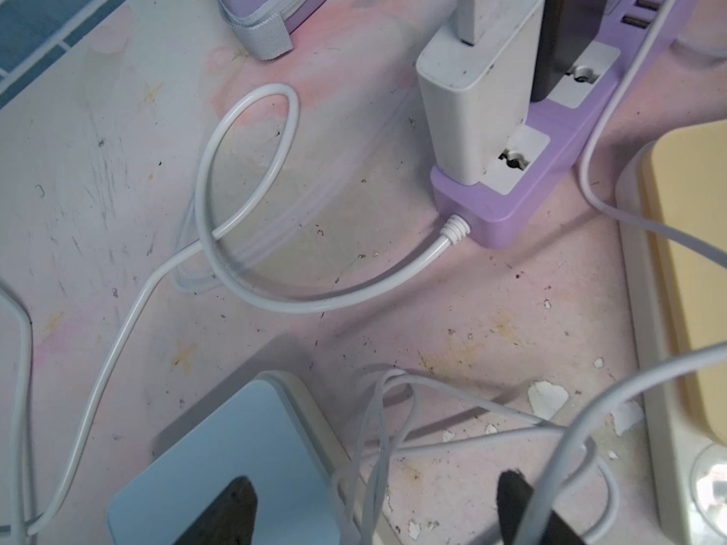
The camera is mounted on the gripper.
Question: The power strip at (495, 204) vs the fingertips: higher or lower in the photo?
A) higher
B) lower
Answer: A

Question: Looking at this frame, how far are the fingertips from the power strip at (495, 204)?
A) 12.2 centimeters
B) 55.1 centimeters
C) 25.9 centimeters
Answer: A

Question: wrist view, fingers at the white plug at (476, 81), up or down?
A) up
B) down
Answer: A

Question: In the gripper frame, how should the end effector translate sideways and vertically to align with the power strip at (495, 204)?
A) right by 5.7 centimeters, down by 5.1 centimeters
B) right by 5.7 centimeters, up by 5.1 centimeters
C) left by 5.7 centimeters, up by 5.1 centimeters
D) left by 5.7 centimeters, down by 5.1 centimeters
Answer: B

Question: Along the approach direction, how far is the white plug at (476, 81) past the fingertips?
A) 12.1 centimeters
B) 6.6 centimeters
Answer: B

